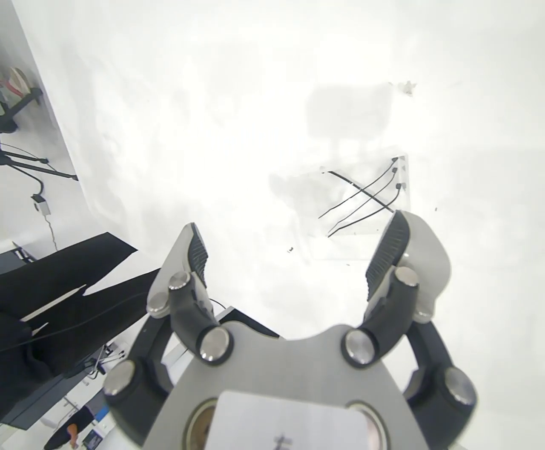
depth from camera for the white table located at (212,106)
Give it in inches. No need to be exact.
8 in.
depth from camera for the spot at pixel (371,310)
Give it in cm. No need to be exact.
7 cm.
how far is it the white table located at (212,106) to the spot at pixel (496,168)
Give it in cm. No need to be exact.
27 cm.
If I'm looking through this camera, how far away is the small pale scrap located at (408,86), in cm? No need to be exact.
15 cm.
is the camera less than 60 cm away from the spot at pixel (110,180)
Yes.
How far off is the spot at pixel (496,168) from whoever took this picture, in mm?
147 mm.
